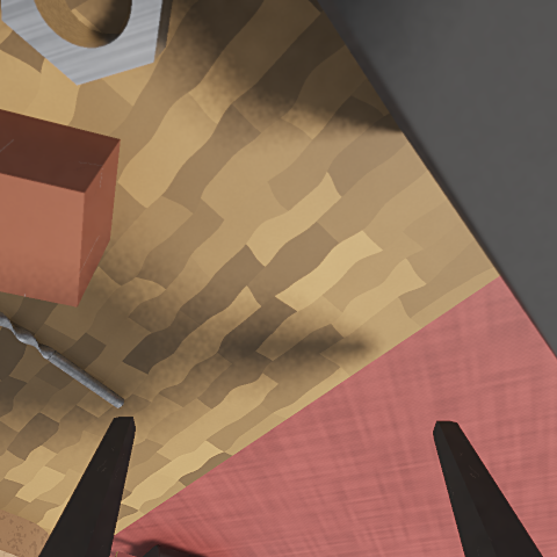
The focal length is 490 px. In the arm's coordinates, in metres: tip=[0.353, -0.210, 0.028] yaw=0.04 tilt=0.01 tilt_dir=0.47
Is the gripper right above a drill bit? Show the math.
Drill bit: pixel (42, 348)
Spot straight below the gripper: (279, 346)
Gap right in the image ≈ -0.070 m
Gap up in the image ≈ 0.001 m
Image right, in the arm's axes = (cos(yaw), sin(yaw)) = (cos(0.04), sin(0.04)) = (0.999, 0.040)
Image up, in the arm's axes = (-sin(yaw), cos(yaw)) = (-0.040, 0.999)
Move = gap right × image right + gap up × image up = -0.070 × (0.999, 0.040) + 0.001 × (-0.040, 0.999) = (-0.070, -0.002) m
Goal = tip + move = (0.353, -0.210) + (-0.070, -0.002) = (0.283, -0.212) m
Distance to move = √((-0.070)² + (-0.002)²) = 0.070 m
Lined up (within 0.02 m)? 0.070 ≥ 0.02, so no
